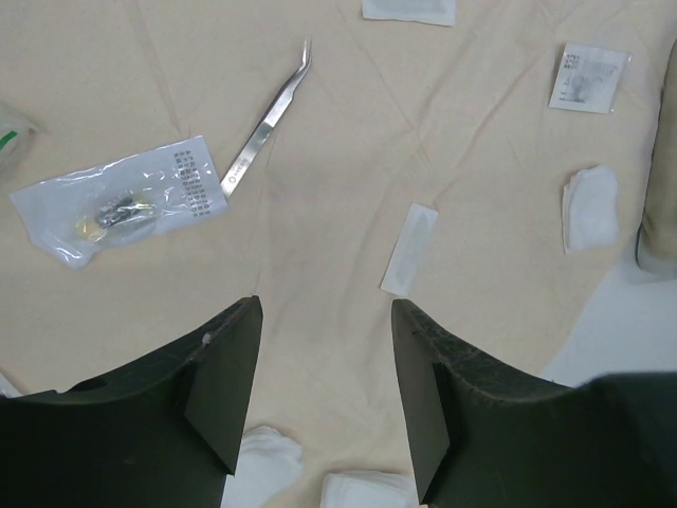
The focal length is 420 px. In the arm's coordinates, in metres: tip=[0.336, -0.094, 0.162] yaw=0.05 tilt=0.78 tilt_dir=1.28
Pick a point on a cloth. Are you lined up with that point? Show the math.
Cloth: pixel (407, 113)
Going straight down, the gripper lands at: (268, 250)
Error right in the picture ≈ 0.103 m
Error up in the picture ≈ 0.094 m
Picture right, in the arm's axes = (cos(yaw), sin(yaw)) = (cos(0.05), sin(0.05)) = (0.999, 0.050)
Picture up, in the arm's axes = (-sin(yaw), cos(yaw)) = (-0.050, 0.999)
Move = error right · picture right + error up · picture up = 0.103 · (0.999, 0.050) + 0.094 · (-0.050, 0.999) = (0.098, 0.099) m
Goal = tip + move = (0.336, -0.094) + (0.098, 0.099) = (0.434, 0.005) m
Distance to move = √(0.098² + 0.099²) = 0.139 m
Lined up (within 0.02 m)? 0.139 ≥ 0.02, so no
